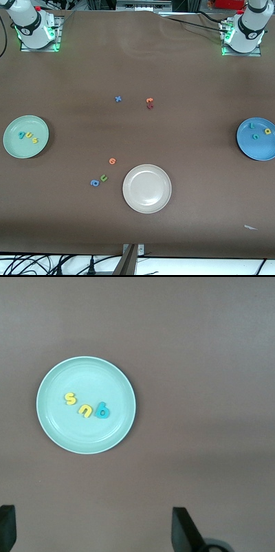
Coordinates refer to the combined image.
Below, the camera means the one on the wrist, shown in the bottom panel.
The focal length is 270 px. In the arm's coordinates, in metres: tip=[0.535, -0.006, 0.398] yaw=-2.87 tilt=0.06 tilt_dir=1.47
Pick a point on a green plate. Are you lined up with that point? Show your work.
Green plate: pixel (86, 374)
Spot straight below the gripper: (111, 411)
Gap right in the image ~ -0.049 m
Gap up in the image ~ 0.077 m
Image right, in the arm's axes = (cos(yaw), sin(yaw)) = (cos(-2.87), sin(-2.87)) = (-0.963, -0.268)
Image up, in the arm's axes = (-sin(yaw), cos(yaw)) = (0.268, -0.963)
Move = gap right * image right + gap up * image up = -0.049 * (-0.963, -0.268) + 0.077 * (0.268, -0.963) = (0.068, -0.061) m
New position = tip + move = (0.535, -0.006) + (0.068, -0.061) = (0.603, -0.067) m
Length of the move = sqrt(0.068**2 + (-0.061)**2) = 0.091 m
Lined up (within 0.02 m)? 0.091 >= 0.02, so no
